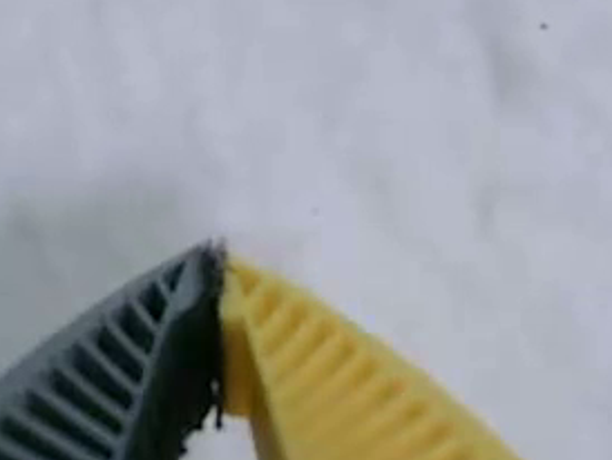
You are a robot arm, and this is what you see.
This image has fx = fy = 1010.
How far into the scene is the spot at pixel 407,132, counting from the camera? 0.135 m
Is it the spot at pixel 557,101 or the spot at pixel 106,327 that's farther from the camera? the spot at pixel 557,101
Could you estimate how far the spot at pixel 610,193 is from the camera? 0.137 m
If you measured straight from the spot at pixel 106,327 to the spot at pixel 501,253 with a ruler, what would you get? 0.055 m
